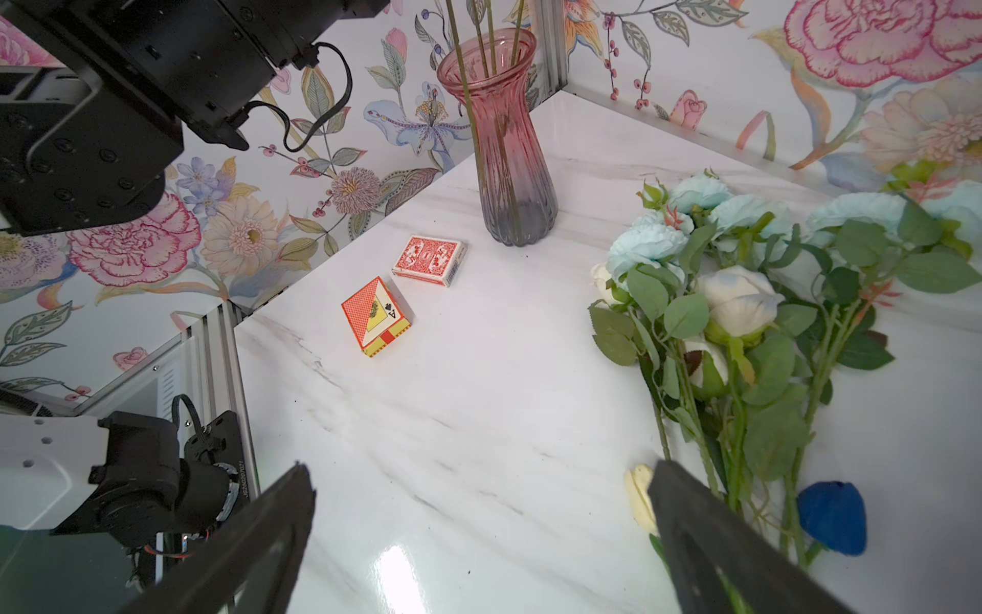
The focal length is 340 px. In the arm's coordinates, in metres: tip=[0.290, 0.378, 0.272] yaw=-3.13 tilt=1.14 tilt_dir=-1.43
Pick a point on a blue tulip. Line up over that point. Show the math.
Blue tulip: at (830, 502)
Going straight down, the gripper lands at: (559, 549)
Error right in the picture: about 0.188 m
Error up in the picture: about 0.022 m
Picture right, in the arm's axes = (cos(yaw), sin(yaw)) = (cos(-3.13), sin(-3.13)) = (-1.000, -0.012)
Picture up, in the arm's axes = (-sin(yaw), cos(yaw)) = (0.012, -1.000)
Move = error right * picture right + error up * picture up = 0.188 * (-1.000, -0.012) + 0.022 * (0.012, -1.000) = (-0.188, -0.024) m
New position = tip + move = (0.290, 0.378) + (-0.188, -0.024) = (0.102, 0.354) m
Distance to move = sqrt((-0.188)^2 + (-0.024)^2) = 0.190 m
Lined up before moving (within 0.02 m)? 0.190 >= 0.02, so no
